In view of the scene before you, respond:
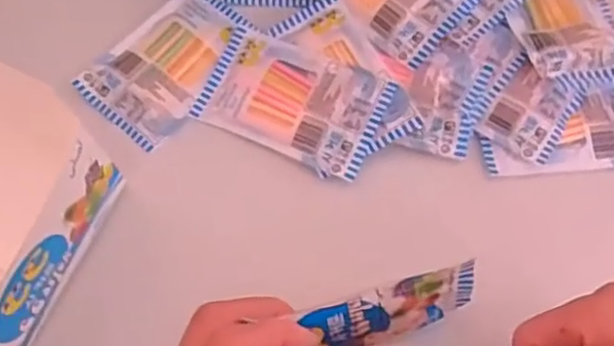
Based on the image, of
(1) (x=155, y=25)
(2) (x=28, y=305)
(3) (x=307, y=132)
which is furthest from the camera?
(1) (x=155, y=25)

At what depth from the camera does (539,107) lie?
36.1 centimetres

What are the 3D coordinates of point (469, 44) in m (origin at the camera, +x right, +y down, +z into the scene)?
(0.093, -0.073, 0.368)

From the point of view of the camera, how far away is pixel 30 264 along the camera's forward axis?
0.272 meters

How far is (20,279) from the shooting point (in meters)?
0.268

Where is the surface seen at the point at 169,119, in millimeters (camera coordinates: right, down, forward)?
(-78, -30, 365)

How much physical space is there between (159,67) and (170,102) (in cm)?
2.3

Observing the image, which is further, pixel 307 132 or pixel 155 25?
pixel 155 25

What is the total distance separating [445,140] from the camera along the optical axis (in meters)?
0.359

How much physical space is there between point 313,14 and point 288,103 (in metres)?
0.064

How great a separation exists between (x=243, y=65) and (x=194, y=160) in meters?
0.063

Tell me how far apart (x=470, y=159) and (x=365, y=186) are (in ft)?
0.200

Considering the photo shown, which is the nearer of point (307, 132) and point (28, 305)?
point (28, 305)

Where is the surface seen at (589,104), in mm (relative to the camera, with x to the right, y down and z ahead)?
(164, -40, 373)

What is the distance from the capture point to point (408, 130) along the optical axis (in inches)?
13.94

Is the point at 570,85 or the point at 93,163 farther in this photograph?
the point at 570,85

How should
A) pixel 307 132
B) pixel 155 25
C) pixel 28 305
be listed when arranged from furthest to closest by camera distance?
pixel 155 25, pixel 307 132, pixel 28 305

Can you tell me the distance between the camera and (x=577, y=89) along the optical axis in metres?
0.371

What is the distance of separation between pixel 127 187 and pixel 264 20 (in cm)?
12.9

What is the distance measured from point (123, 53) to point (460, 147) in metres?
0.202

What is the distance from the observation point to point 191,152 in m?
0.361

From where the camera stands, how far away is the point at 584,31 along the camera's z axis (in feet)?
1.209

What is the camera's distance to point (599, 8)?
400 millimetres
